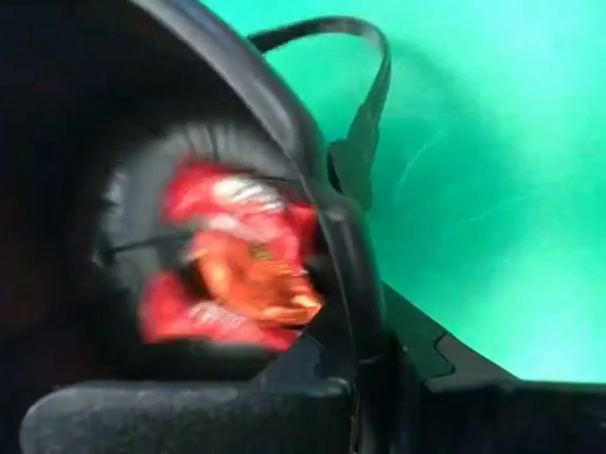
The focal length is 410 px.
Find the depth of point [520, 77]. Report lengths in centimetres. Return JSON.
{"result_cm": 16.5}
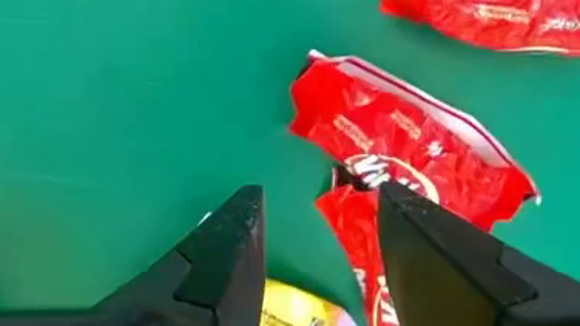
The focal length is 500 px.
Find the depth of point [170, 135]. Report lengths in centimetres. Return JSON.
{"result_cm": 16.6}
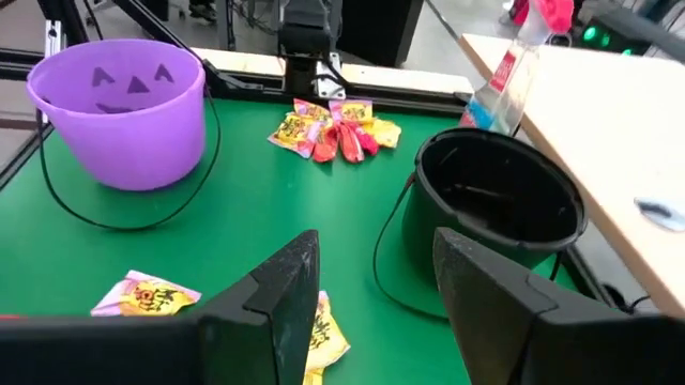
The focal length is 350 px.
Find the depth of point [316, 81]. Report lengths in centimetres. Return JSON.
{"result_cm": 63.9}
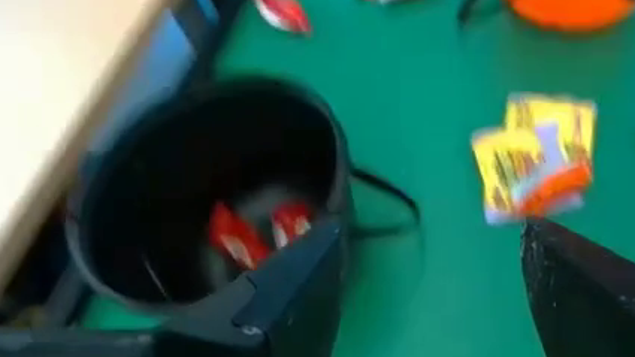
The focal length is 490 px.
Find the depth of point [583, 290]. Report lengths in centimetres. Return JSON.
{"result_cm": 7.2}
